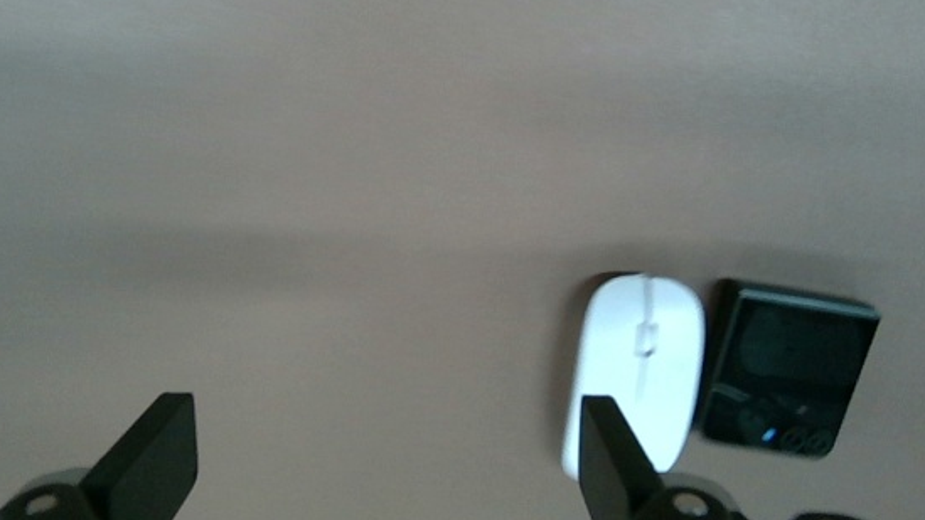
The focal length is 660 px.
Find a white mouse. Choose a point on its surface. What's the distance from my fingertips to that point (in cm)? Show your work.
Where the fingertips would meet: pixel (387, 430), depth ≈ 16.4 cm
White mouse: pixel (642, 337), depth ≈ 30.5 cm
Forward = object depth − fingertip depth = 30.5 − 16.4 = 14.1 cm
Right of the fingertips ≈ 11.1 cm
Down from the fingertips ≈ 1.0 cm
Total distance = √(forward² + right² + down²) = √(14.1² + 11.1² + 1.0²) = 18.0 cm
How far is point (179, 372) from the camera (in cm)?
32.5
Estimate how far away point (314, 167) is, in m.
0.30
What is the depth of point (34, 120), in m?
0.30
